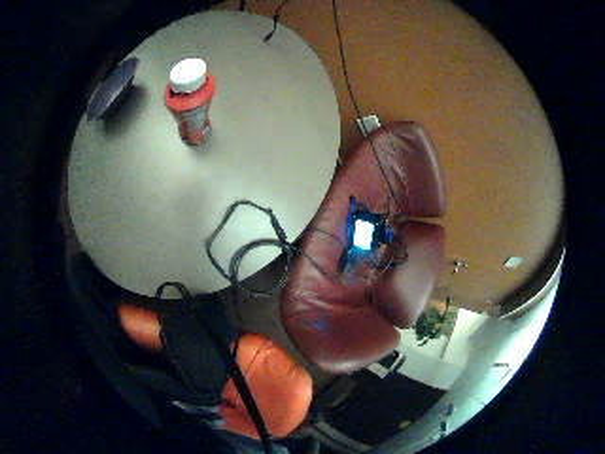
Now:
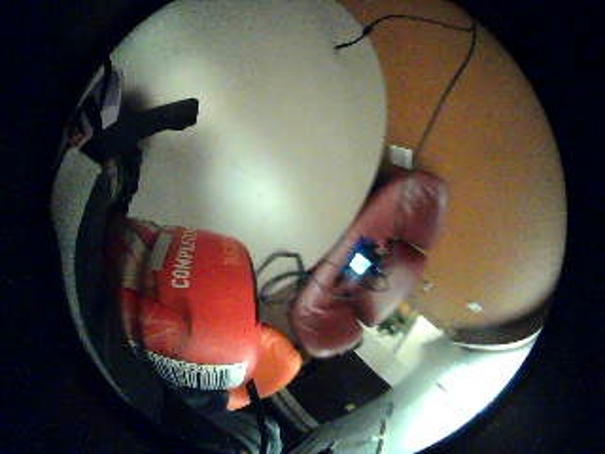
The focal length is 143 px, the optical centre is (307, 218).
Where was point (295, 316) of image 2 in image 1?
[290, 313]
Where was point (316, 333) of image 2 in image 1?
[326, 338]
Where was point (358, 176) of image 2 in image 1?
[323, 129]
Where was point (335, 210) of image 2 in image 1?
[307, 158]
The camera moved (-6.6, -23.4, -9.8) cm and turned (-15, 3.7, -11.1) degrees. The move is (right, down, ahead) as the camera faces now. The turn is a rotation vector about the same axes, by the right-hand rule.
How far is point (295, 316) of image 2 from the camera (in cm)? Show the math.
In image 1: (290, 313)
Lens distortion: too large to triangulate
Estimated depth ~ 47.6 cm
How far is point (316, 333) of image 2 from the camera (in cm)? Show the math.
In image 1: (326, 338)
Lens distortion: too large to triangulate
Estimated depth ~ 47.9 cm
